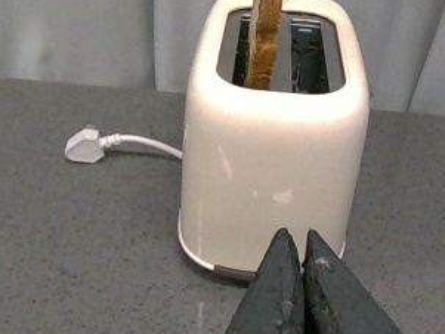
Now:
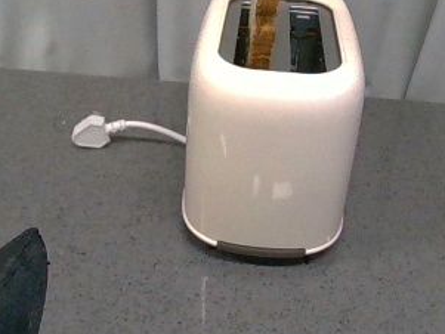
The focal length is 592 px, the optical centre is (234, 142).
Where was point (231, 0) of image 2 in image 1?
[230, 13]
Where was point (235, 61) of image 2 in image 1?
[234, 77]
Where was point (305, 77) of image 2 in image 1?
[307, 98]
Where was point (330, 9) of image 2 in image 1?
[333, 23]
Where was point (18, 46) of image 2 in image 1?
[11, 54]
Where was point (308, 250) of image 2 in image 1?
hidden
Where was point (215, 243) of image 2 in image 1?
[212, 267]
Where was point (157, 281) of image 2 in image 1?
[151, 307]
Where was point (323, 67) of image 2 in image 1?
[325, 85]
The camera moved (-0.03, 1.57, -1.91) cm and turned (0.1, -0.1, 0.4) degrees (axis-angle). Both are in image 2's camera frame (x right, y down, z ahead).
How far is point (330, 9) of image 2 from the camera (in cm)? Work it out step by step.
Match in image 1: (333, 23)
Lens distortion: small
Corrected for the turn = (333, 23) rotated by (-0.1, 0.1, -0.4) degrees = (333, 23)
Disparity in y = 23 - 9 = 14 px
Pixels from centre = 23 - 142 = -119 px
Depth = (focal length * move down - pixels from centre * move ahead) / disparity = (592 * 1.57 - (-119) * (-1.91)) / 14 = (929.44 - 227.29) / 14 = 702.15 / 14 = 50.2 cm
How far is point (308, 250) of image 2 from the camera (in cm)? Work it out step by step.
Match in image 1: hidden, so can't triangulate
Depth: about 47.2 cm
